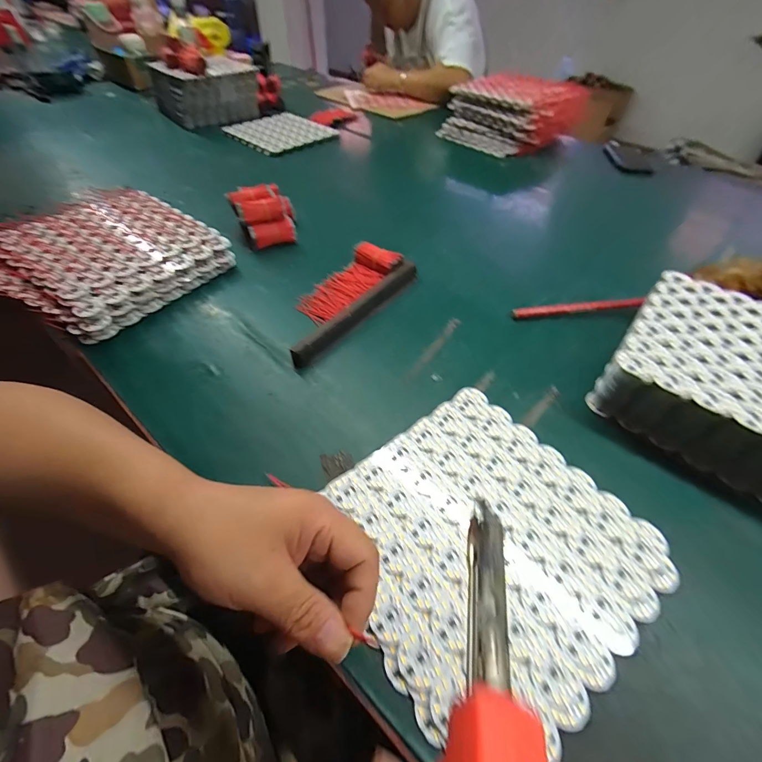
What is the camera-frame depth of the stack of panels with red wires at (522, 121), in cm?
93.2
